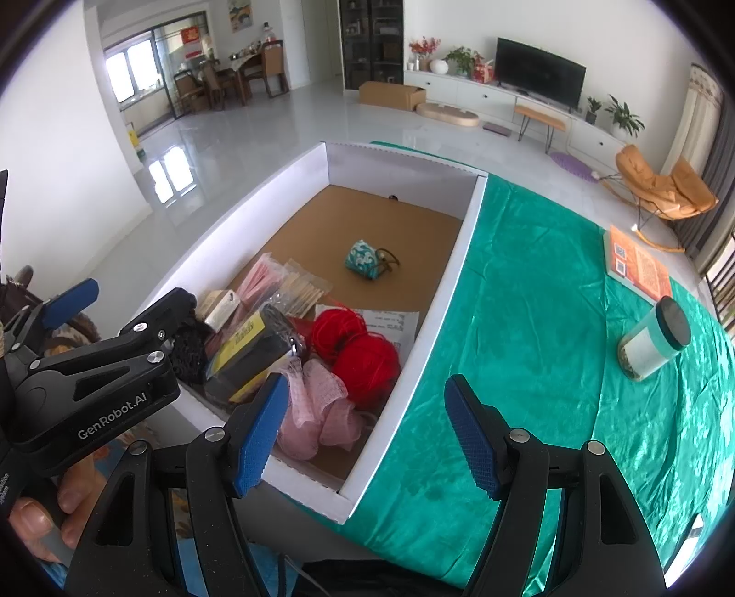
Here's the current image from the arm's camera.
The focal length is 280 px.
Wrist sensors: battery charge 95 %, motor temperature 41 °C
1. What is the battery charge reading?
95 %
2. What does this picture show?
It shows an open white box of assorted small items on a table with a shiny green cover, seen past black and blue gripper jaws in a home.
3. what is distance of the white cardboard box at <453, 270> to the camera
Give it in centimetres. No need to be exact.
Depth: 27 cm.
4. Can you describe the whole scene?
A white-sided box holding red yarn, pink fabric, a dark pack with a yellow label and other small things sits on a green-covered table, with a dark-lidded container and an orange book to the right. Black gripper parts with blue pads reach in from the left and bottom edges. Behind the table is a bright room with a television on a white cabinet, a tan rocking chair, plants and a dining area.
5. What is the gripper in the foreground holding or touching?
The gripper's open jaws don't appear to be holding anything.
